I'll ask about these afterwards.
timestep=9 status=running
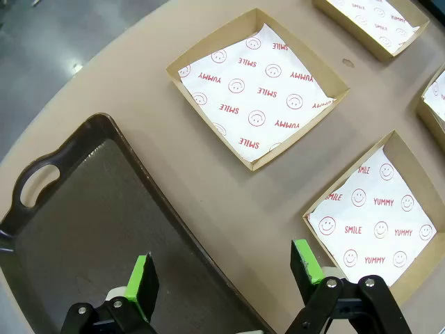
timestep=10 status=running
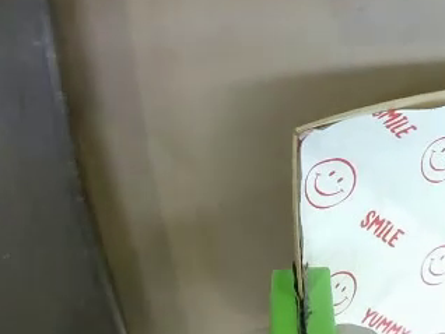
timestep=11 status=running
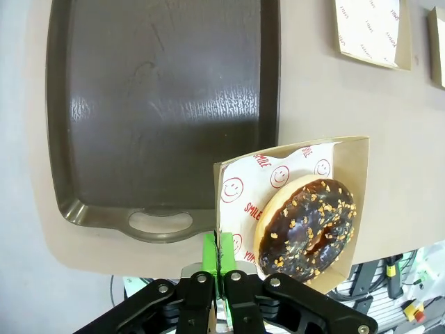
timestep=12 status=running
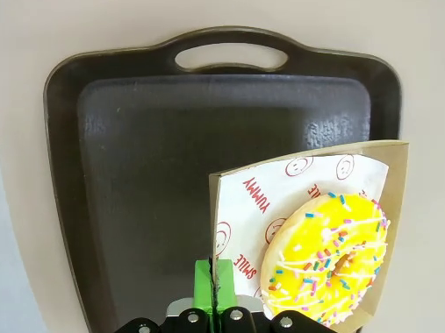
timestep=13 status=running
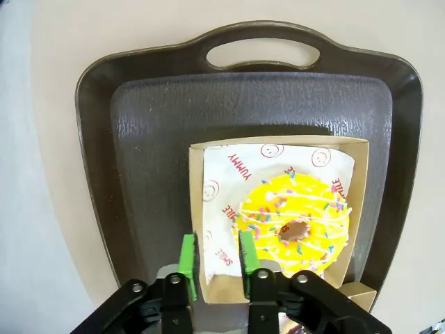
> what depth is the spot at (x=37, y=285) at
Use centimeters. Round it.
26 cm.
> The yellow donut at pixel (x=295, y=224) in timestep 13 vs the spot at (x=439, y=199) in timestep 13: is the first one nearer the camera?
Yes.
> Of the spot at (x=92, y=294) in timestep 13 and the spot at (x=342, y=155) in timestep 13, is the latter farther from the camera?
No.
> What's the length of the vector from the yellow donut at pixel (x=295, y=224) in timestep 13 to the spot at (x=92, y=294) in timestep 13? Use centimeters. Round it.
26 cm.
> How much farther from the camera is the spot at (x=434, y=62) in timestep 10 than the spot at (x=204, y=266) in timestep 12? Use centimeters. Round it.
4 cm.
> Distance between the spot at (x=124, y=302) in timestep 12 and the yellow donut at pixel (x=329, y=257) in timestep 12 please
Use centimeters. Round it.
22 cm.
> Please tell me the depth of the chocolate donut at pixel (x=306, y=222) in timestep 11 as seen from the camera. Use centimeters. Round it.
15 cm.
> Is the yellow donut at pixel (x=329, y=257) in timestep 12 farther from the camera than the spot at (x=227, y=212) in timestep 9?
No.
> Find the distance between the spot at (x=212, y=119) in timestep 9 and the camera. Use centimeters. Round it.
26 cm.
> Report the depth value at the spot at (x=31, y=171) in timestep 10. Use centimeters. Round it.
20 cm.
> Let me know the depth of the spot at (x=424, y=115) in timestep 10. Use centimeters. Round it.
16 cm.
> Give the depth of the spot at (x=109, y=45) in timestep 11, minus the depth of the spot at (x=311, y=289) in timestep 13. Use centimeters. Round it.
18 cm.
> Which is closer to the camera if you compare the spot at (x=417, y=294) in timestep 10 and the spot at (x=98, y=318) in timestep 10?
The spot at (x=417, y=294) in timestep 10.
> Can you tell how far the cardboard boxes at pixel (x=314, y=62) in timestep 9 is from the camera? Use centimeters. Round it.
24 cm.
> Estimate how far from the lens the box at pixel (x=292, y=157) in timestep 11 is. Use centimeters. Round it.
16 cm.
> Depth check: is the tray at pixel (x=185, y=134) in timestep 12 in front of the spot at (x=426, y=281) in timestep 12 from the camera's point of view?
Yes.
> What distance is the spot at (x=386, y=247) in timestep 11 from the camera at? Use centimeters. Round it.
38 cm.
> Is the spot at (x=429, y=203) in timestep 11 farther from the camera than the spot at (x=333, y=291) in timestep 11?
No.
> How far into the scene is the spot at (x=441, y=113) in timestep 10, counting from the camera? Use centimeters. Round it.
16 cm.
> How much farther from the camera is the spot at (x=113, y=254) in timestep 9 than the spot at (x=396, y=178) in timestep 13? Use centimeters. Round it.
4 cm.
